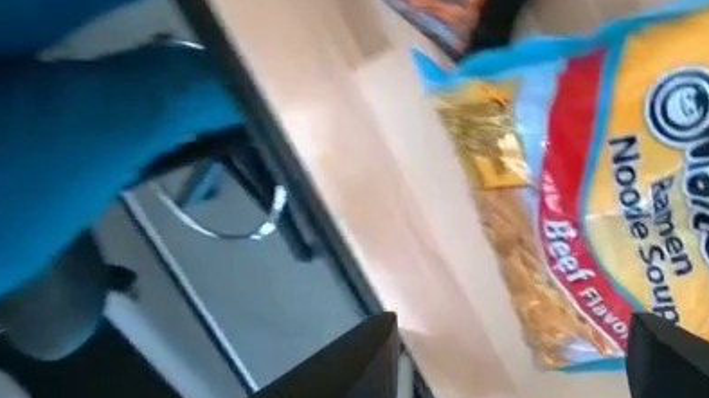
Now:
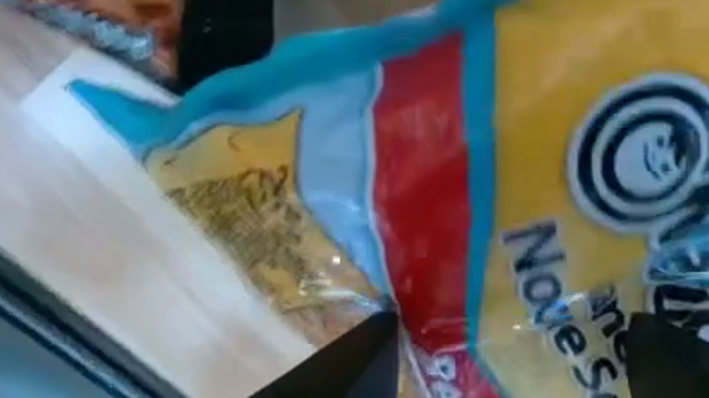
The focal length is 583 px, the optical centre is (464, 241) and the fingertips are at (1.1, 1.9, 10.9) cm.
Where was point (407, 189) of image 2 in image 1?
[569, 114]
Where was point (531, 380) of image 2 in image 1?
[613, 248]
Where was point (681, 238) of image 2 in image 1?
[703, 157]
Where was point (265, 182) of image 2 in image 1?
[496, 106]
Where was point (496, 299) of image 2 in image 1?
[599, 182]
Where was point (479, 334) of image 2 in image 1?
[586, 209]
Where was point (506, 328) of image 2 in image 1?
[603, 210]
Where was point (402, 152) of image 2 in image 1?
[566, 97]
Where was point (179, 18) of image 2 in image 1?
[474, 25]
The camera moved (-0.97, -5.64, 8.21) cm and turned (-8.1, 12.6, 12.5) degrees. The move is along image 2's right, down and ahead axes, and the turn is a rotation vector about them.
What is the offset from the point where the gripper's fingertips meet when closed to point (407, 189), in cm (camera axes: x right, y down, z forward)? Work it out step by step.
Same point in image 1: (569, 114)
Lens distortion: small
With the camera's turn undone = (569, 114) rotated by (8.1, -12.6, -12.5) degrees = (402, 20)
Disparity in y = 20 - 189 = -169 px
Pixels from centre = 20 - 241 = -221 px
Depth = (focal length · move down - pixels from centre · move ahead) / disparity = (583 · (-5.64) - (-221) · 8.21) / (-169) = (-3288.12 - (-1814.41)) / (-169) = -1473.71 / (-169) = 8.7 cm
Right of the camera = (x - centre x) · depth / focal length = (407 - 464) · 8.7 / 583 = -0.9 cm
Down from the camera = (y - centre y) · depth / focal length = (189 - 241) · 8.7 / 583 = -0.8 cm
From the fingertips = (right, down, depth) - fingertips = (-0.9, -0.8, 8.7) - (1.1, 1.9, 10.9) = (-2.0, -2.7, -2.2) cm
If I closed now, would that point be between the fingertips? no
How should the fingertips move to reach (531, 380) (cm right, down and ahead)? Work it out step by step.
Same point in image 1: (613, 248)
Lens distortion: small
With the camera's turn undone = (613, 248) rotated by (8.1, -12.6, -12.5) degrees = (472, 148)
Disparity in y = 148 - 380 = -232 px
Pixels from centre = 148 - 241 = -93 px
Depth = (focal length · move down - pixels from centre · move ahead) / disparity = (583 · (-5.64) - (-93) · 8.21) / (-232) = (-3288.12 - (-763.53)) / (-232) = -2524.59 / (-232) = 10.9 cm
Right of the camera = (x - centre x) · depth / focal length = (531 - 464) · 10.9 / 583 = 1.3 cm
Down from the camera = (y - centre y) · depth / focal length = (380 - 241) · 10.9 / 583 = 2.6 cm
From the fingertips = (right, down, depth) - fingertips = (1.3, 2.6, 10.9) - (1.1, 1.9, 10.9) = (0.2, 0.7, 0.0) cm
If I closed now, would that point be between the fingertips? yes
